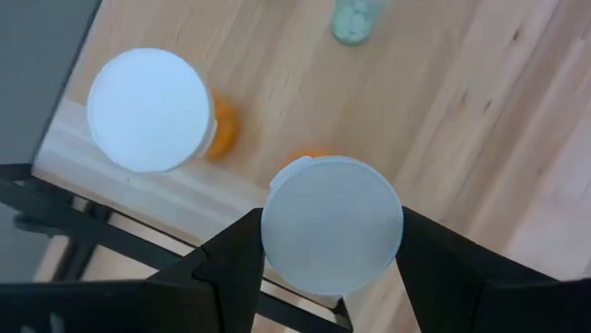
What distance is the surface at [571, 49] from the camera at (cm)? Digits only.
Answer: 31.1
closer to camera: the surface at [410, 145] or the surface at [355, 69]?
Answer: surface at [355, 69]
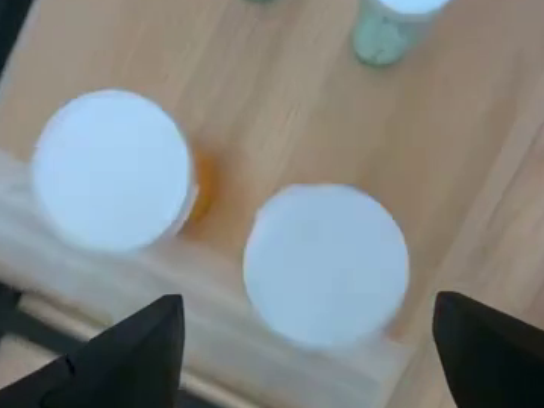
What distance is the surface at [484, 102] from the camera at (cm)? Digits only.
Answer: 19.3
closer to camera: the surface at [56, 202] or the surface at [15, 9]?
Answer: surface at [56, 202]
